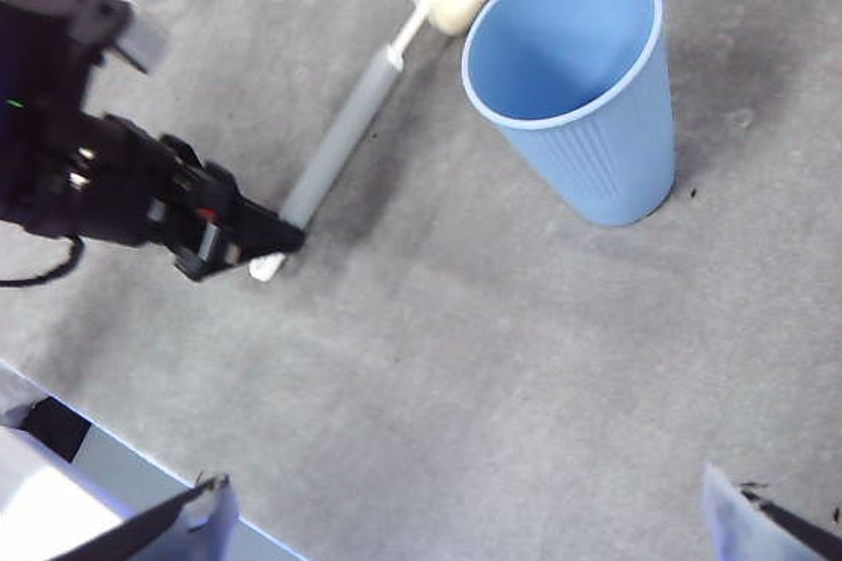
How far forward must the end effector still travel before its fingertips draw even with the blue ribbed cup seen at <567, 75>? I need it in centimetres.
23.9 centimetres from the fingertips.
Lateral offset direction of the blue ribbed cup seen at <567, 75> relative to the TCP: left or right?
Right!
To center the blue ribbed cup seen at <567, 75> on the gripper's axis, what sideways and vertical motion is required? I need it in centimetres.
Move 4.4 centimetres right and 8.2 centimetres up.
